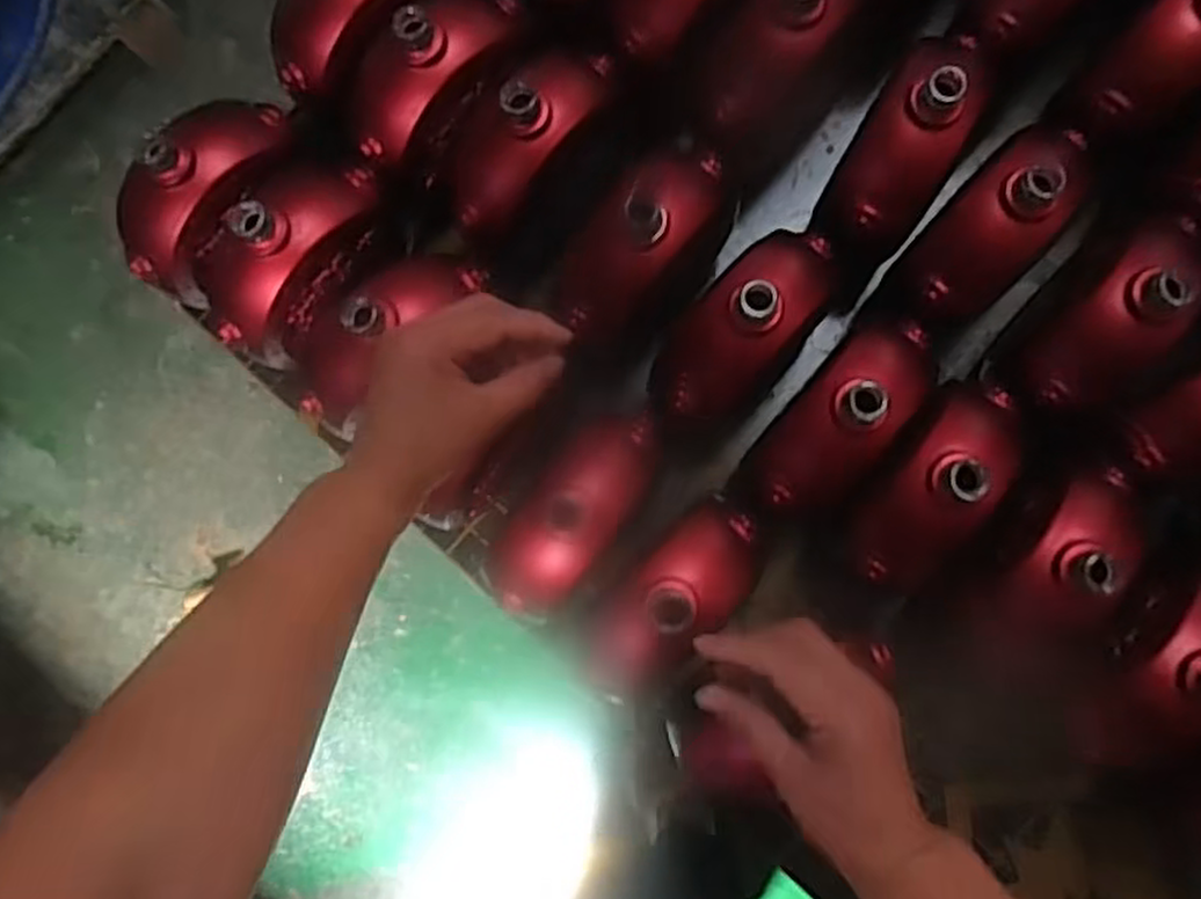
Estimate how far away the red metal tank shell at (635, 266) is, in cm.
49.9
